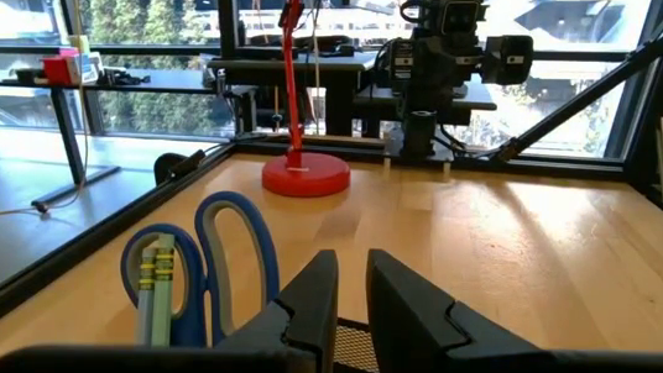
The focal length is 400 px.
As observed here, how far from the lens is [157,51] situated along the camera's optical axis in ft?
10.539

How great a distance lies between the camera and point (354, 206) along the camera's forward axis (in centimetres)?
58.9

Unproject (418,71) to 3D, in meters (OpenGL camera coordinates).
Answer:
(0.126, 0.168, -0.593)

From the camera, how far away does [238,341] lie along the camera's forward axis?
0.059 meters

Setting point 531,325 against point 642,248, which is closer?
point 531,325

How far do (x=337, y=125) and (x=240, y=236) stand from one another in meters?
0.648

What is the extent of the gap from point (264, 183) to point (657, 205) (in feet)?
1.967

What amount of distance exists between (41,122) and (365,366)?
445.3 cm

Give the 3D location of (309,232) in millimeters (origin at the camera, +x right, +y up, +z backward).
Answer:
(-29, -60, -513)

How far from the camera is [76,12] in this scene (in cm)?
312.2

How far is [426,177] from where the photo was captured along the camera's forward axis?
700mm

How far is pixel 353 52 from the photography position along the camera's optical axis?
48.23 inches

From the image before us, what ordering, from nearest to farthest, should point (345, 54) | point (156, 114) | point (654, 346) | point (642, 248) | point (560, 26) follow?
point (654, 346) < point (642, 248) < point (345, 54) < point (560, 26) < point (156, 114)

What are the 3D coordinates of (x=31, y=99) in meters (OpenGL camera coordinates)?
(-2.805, 0.816, -3.621)

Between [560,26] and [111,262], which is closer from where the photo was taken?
[111,262]

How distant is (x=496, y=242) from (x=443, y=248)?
0.239 ft

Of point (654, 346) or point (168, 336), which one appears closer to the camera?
point (168, 336)

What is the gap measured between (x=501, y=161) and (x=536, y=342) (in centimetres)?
43.7

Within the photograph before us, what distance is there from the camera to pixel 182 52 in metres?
3.191

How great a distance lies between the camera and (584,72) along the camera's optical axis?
116.72 inches

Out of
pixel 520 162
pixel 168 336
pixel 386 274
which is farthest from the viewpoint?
pixel 520 162

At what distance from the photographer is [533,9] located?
2873mm

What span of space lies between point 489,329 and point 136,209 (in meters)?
0.551
